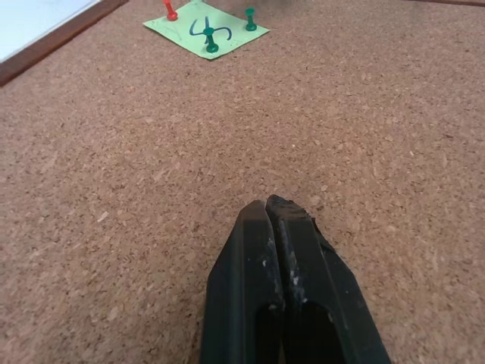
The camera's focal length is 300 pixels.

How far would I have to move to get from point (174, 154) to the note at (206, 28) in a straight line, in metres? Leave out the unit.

0.112

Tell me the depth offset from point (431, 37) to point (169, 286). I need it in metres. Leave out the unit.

-0.083

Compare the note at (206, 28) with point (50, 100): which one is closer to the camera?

point (50, 100)

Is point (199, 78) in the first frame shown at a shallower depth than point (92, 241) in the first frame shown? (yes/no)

No

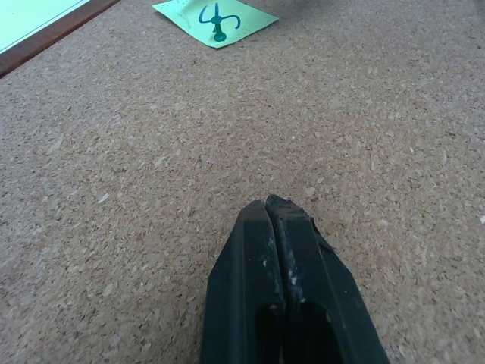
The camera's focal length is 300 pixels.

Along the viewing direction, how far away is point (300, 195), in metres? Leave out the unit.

0.109

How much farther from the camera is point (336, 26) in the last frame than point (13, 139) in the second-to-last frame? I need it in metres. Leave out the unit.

0.045

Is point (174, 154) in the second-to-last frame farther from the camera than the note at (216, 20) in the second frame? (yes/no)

No

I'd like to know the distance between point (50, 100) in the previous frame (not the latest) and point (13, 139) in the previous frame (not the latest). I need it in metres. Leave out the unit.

0.030

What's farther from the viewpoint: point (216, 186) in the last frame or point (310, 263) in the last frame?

point (216, 186) in the last frame

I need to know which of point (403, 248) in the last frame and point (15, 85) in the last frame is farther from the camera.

point (15, 85) in the last frame

